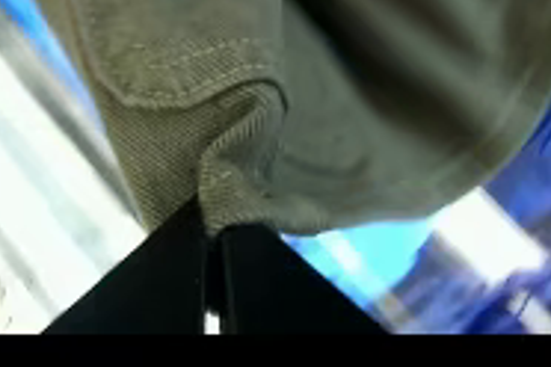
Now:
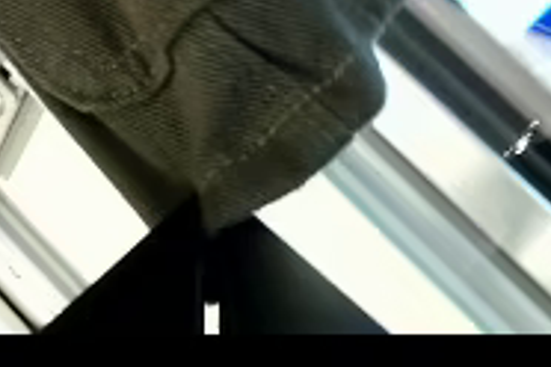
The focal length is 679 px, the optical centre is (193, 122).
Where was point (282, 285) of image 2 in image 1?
on the gripper
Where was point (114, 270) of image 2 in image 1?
on the gripper
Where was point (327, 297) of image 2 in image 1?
on the gripper
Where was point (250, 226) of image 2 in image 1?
on the gripper
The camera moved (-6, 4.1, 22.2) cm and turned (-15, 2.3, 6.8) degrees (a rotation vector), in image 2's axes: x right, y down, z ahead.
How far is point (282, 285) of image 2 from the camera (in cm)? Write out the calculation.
Match in image 1: it moves with the camera, so can't triangulate
Depth ≈ 11.3 cm
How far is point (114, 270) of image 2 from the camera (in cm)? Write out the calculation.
Match in image 1: it moves with the camera, so can't triangulate
Depth ≈ 11.8 cm
